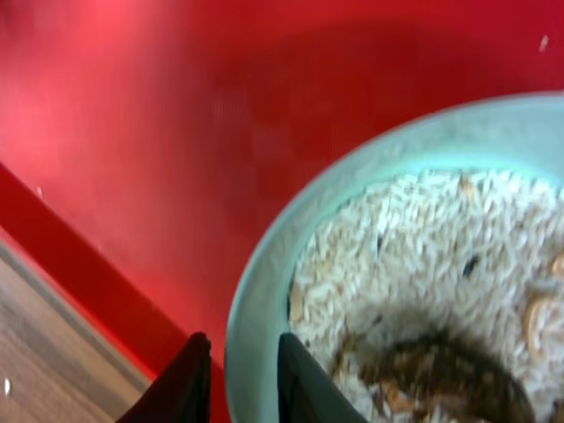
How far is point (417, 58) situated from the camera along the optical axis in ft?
0.372

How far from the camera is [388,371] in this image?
0.109 m

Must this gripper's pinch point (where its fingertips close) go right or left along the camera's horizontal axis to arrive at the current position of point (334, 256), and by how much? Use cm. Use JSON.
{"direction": "right", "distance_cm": 2.5}

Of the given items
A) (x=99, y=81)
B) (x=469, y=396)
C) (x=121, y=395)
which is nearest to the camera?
(x=469, y=396)

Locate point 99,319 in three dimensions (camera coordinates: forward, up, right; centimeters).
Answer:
(12.9, -3.8, -6.5)

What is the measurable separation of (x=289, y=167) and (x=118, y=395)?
0.401 ft

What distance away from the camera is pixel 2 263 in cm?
15.0

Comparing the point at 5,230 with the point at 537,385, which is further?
the point at 5,230

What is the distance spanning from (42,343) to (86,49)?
124 mm

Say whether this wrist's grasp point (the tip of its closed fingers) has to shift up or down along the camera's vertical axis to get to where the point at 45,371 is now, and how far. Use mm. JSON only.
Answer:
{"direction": "down", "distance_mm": 37}

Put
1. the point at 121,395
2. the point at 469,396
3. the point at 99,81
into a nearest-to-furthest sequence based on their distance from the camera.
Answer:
the point at 469,396, the point at 99,81, the point at 121,395

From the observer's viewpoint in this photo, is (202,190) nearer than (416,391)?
No

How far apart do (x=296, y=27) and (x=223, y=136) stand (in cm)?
4.0

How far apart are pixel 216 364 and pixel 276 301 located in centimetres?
5.0

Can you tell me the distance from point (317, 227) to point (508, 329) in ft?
0.185

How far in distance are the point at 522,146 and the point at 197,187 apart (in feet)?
0.306

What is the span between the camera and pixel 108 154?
0.131m

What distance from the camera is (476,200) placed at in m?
0.107

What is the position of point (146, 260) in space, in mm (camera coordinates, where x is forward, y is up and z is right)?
(138, -18, -51)

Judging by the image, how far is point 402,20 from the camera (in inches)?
4.41

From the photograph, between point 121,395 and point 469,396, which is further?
point 121,395

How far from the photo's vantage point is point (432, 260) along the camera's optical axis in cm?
10.9

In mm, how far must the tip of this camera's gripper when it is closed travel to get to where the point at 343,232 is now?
43

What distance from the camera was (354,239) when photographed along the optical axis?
112 millimetres

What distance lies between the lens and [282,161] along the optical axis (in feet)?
0.407

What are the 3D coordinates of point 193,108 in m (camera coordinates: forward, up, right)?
(0.124, 0.034, -0.030)

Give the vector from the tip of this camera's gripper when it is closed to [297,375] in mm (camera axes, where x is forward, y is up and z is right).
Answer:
(-24, 4, 13)
